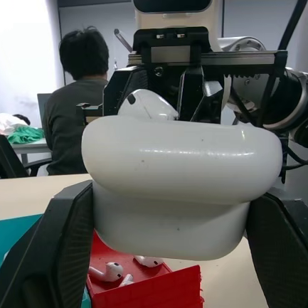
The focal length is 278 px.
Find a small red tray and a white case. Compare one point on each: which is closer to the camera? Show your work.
Small red tray: pixel (150, 295), depth ~ 18.3 cm
White case: pixel (181, 186), depth ~ 7.3 cm
Depths: 7.3 < 18.3
Closer: white case
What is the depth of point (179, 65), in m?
0.147
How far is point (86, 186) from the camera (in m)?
0.089
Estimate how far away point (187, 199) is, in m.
0.077
